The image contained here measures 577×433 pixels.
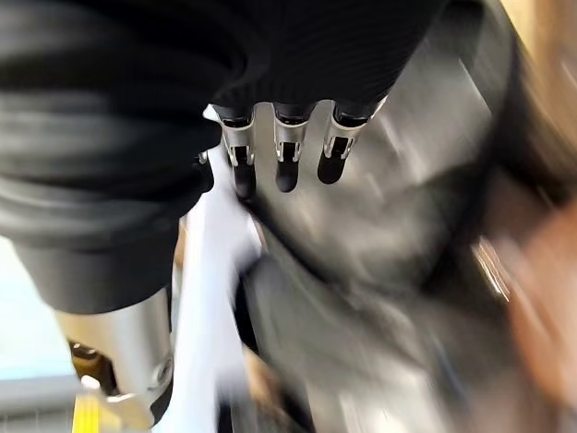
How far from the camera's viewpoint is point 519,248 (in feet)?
0.529

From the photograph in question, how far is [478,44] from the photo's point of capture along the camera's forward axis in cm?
16.4

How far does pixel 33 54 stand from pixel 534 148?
208mm

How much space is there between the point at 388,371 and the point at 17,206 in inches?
8.56

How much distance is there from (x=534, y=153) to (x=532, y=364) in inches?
4.28

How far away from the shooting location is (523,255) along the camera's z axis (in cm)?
15.8

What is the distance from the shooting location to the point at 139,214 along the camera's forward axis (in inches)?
2.40

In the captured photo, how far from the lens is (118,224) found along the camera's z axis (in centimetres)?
5.9

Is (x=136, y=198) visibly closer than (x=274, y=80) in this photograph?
Yes

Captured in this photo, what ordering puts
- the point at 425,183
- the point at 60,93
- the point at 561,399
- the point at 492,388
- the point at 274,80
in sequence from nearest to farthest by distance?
the point at 60,93
the point at 274,80
the point at 561,399
the point at 492,388
the point at 425,183

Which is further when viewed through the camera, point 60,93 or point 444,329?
point 444,329

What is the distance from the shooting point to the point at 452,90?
0.590 ft

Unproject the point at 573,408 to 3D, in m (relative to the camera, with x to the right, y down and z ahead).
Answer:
(0.127, 0.086, 0.130)

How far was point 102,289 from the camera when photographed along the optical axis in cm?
6.7

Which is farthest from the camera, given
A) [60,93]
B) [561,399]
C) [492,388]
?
[492,388]

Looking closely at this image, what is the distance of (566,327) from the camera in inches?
5.31

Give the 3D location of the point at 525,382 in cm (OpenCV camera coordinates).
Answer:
(12.0, 8.4, 15.0)

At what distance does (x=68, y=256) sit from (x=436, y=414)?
208mm

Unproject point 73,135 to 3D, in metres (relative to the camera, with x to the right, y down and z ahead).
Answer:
(-0.037, -0.014, 0.050)

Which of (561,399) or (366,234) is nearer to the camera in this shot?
(561,399)

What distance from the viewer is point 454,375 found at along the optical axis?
0.583 ft

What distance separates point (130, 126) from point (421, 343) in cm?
21.2

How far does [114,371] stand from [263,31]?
0.313 ft
